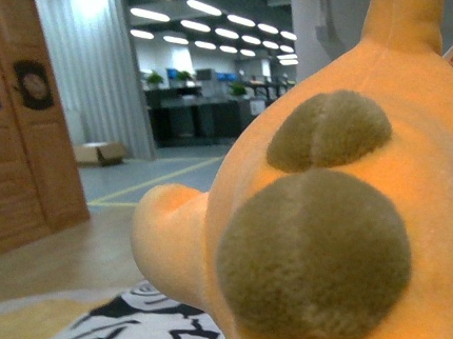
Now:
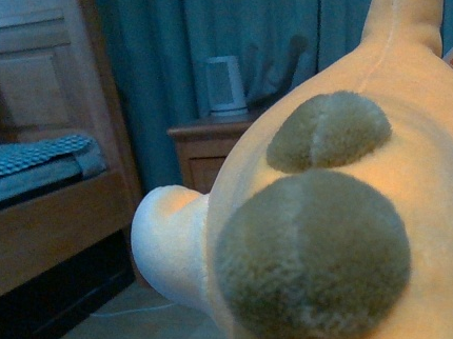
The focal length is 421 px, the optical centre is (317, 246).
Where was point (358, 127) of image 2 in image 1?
moved
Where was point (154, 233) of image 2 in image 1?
moved
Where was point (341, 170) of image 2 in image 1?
moved
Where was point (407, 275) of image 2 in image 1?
moved
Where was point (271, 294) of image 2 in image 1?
moved
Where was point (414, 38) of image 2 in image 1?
moved
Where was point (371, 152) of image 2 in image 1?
moved
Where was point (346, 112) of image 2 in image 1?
moved
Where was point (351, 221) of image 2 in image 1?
moved
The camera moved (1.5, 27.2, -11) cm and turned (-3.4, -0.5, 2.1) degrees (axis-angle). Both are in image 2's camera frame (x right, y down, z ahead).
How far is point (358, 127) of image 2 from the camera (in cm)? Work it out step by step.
Match in image 1: it moved, so can't triangulate
Estimated depth: about 7.2 cm
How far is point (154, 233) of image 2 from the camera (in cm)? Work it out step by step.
Match in image 1: it moved, so can't triangulate
Estimated depth: about 14.0 cm
